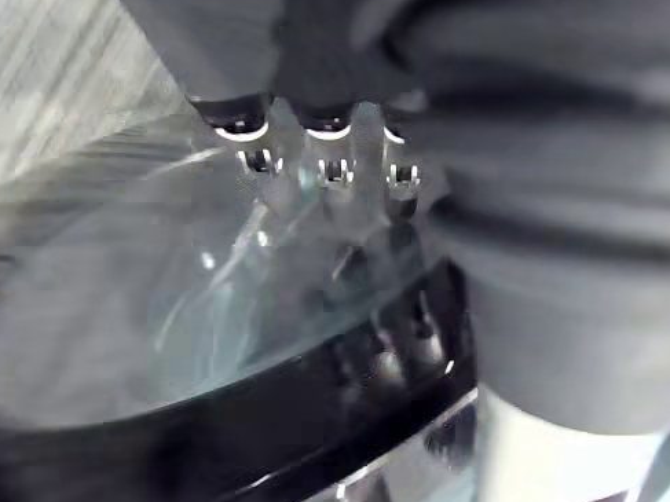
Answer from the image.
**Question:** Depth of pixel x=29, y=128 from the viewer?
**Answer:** around 574 millimetres

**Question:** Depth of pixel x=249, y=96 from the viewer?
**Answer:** around 113 millimetres

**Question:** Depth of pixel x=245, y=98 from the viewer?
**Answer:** around 114 millimetres

